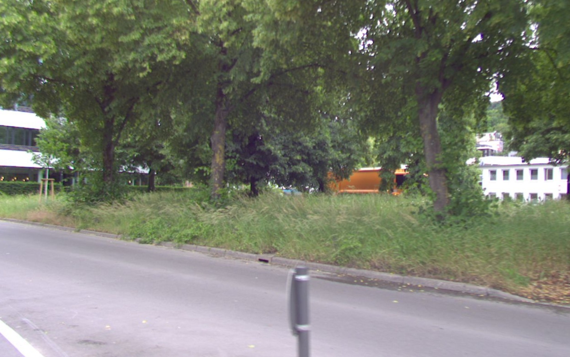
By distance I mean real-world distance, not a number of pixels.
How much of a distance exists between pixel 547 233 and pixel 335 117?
369 inches

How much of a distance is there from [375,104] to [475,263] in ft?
21.0

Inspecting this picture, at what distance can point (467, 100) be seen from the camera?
10901mm

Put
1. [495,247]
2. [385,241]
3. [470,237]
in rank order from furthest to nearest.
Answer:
[385,241]
[470,237]
[495,247]

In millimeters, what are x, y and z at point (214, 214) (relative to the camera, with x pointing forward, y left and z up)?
(14892, 2249, -1142)

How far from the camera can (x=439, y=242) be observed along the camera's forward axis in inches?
317

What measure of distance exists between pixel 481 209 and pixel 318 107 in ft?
28.4

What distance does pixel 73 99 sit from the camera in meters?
20.8

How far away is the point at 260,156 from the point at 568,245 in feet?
60.9

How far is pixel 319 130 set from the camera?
16350 mm

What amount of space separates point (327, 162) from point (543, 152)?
35.8 ft

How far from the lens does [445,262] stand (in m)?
7.92

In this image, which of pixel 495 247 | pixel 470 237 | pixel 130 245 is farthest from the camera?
pixel 130 245

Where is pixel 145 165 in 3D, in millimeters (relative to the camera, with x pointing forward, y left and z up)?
(34546, 10382, 915)

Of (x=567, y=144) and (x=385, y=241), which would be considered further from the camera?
(x=567, y=144)

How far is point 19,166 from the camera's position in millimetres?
43315

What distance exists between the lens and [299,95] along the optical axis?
1598 centimetres

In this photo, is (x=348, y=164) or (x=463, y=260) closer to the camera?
(x=463, y=260)

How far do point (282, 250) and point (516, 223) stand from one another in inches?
213

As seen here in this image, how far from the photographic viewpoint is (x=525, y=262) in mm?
7716

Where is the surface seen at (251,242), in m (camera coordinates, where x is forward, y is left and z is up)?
(11.60, 0.84, -1.56)

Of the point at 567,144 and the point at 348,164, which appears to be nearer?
the point at 567,144

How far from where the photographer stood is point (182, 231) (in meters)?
14.0
